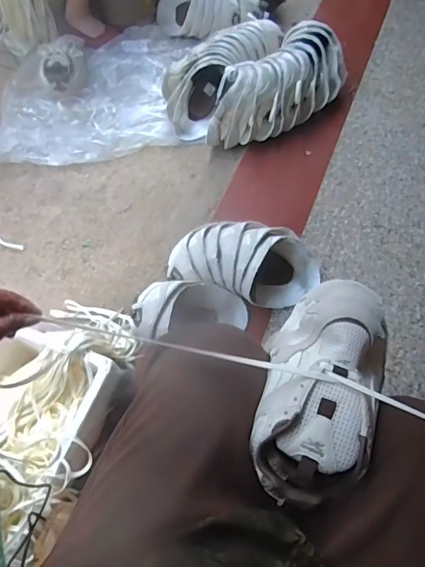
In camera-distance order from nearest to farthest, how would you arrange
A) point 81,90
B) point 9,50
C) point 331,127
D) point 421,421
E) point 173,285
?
point 421,421, point 173,285, point 331,127, point 81,90, point 9,50

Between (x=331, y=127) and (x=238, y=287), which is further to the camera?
(x=331, y=127)

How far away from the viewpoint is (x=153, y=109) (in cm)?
129.2

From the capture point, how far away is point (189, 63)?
3.921ft

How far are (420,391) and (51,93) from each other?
1285 millimetres

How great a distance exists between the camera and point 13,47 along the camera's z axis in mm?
1553

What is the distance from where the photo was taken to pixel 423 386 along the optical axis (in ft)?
2.970

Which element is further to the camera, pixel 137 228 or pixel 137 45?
pixel 137 45

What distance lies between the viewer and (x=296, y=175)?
1.144 m

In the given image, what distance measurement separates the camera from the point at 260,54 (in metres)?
1.252

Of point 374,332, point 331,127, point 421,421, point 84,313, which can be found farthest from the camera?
point 331,127

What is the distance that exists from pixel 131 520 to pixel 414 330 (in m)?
0.774

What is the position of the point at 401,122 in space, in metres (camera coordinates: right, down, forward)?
(0.529, -0.451, 1.239)

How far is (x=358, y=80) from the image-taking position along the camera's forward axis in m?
1.314

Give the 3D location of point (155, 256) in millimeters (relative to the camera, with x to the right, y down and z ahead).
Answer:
(-138, -64, 1070)

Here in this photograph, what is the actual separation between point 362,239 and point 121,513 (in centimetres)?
85.5

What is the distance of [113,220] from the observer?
1137 mm

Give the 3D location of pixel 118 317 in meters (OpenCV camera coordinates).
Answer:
(-0.211, 0.077, 0.992)

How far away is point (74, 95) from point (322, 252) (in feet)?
2.926

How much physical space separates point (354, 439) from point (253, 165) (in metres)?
0.857

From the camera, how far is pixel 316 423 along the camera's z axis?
0.433 metres

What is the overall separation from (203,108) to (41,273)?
0.638 metres

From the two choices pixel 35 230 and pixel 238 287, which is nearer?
pixel 238 287
